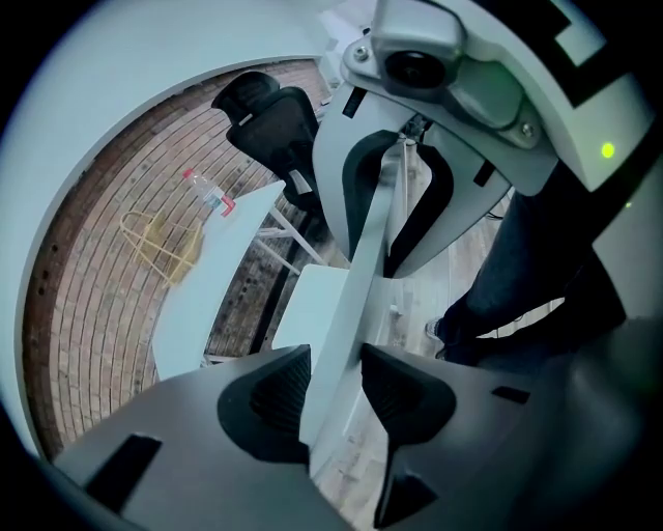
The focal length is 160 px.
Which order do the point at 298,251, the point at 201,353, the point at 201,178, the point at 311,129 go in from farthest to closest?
the point at 298,251
the point at 311,129
the point at 201,178
the point at 201,353

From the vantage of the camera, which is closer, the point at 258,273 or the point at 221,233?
the point at 221,233

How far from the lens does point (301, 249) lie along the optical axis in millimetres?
1292

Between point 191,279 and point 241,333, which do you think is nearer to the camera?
point 191,279

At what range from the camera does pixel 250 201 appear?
496mm

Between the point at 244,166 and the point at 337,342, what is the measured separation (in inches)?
46.64

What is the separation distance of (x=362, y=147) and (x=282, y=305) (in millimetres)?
1196

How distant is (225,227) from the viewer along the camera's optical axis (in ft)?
1.600

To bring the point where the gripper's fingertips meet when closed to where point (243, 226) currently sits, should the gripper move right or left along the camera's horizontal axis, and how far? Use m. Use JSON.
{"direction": "left", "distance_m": 0.273}

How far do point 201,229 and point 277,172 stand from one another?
0.532 metres

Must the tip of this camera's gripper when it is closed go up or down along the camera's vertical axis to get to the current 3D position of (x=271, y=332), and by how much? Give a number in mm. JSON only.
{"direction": "down", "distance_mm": 424}

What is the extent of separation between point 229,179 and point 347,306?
108.3 centimetres

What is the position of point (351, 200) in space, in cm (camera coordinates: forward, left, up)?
(9.5, -1.1, 4.3)

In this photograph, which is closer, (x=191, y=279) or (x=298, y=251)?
(x=191, y=279)

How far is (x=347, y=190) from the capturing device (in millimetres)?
92

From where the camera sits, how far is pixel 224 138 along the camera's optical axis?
2.214ft

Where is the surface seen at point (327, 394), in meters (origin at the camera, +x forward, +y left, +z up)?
(0.075, 0.004, -0.073)

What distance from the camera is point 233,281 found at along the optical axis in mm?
887

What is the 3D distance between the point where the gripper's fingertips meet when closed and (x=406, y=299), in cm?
82.6

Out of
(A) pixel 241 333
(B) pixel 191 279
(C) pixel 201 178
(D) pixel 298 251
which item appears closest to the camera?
(C) pixel 201 178

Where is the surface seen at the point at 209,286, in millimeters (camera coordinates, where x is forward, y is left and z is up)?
(351, 330, -51)

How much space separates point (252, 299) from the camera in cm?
101.3

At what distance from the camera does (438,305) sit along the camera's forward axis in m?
0.744

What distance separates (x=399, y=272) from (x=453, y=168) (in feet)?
0.250

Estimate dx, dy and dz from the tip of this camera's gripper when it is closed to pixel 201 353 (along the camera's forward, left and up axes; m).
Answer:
(0.154, 0.306, -0.139)

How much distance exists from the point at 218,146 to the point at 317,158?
1095mm

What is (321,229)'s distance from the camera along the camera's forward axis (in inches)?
51.47
